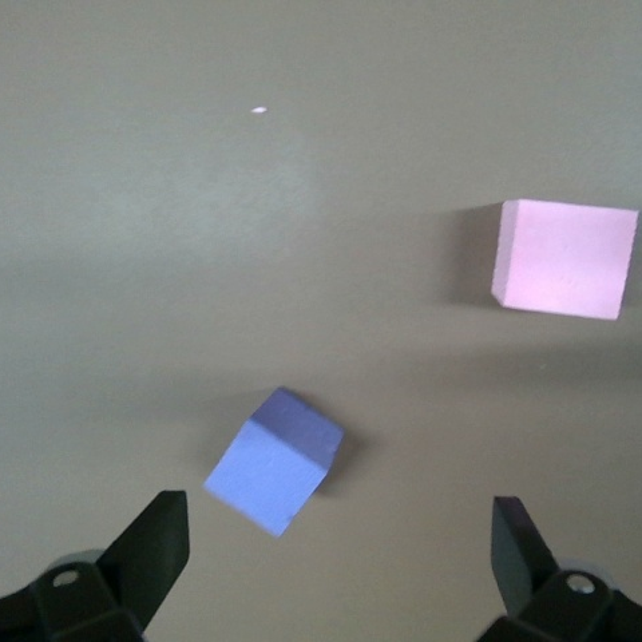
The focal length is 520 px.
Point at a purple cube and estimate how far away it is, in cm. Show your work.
Position in the image: (273, 460)
Edge pixels: (241, 513), (313, 408)
Apparent span = sqrt((313 - 241)^2 + (513 - 408)^2) = 127 px
Physical span: about 8.4 cm
Distance = focal length * physical span / apparent span = 520 * 8.4 / 127 = 34.4 cm
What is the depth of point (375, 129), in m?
0.332
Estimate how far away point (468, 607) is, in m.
0.398
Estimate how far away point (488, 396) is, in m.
0.362
